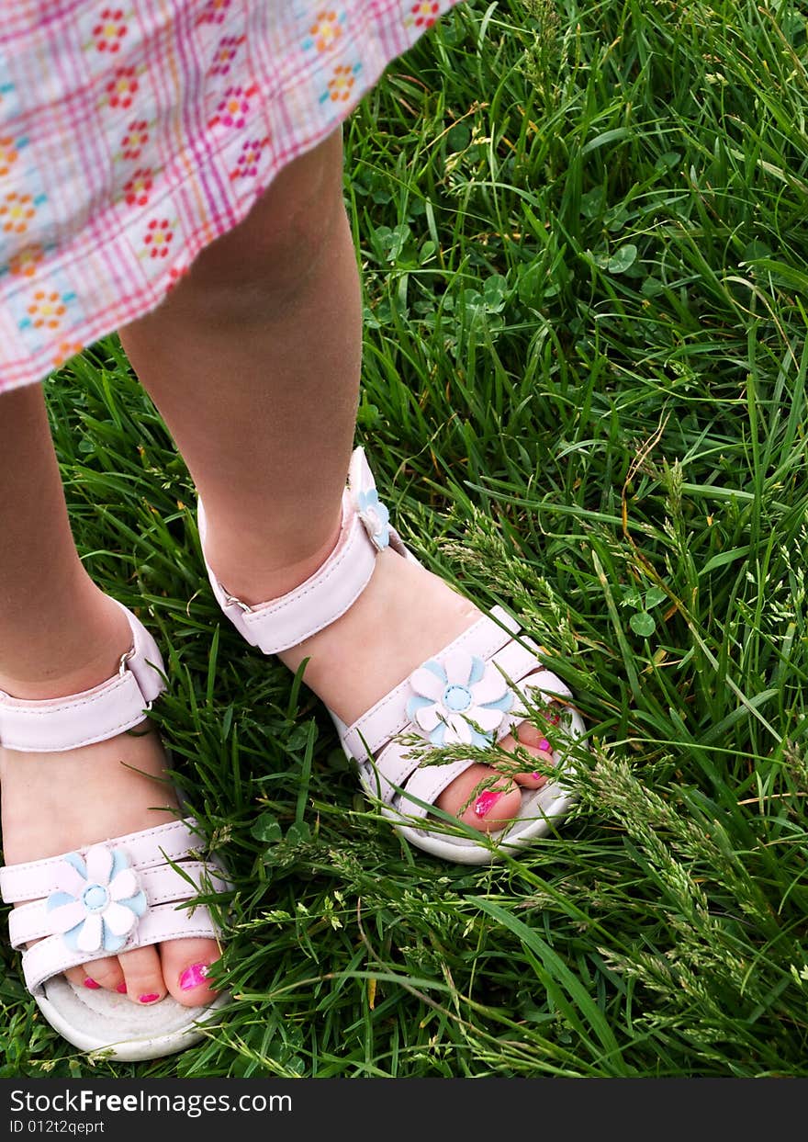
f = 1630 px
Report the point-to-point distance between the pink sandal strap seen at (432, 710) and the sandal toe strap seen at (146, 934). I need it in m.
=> 0.104
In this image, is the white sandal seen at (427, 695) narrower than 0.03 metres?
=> nope
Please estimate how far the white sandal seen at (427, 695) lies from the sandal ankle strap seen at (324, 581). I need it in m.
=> 0.046
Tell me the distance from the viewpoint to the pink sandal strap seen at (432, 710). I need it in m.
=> 0.475
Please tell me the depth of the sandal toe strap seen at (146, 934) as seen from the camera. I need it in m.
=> 0.465
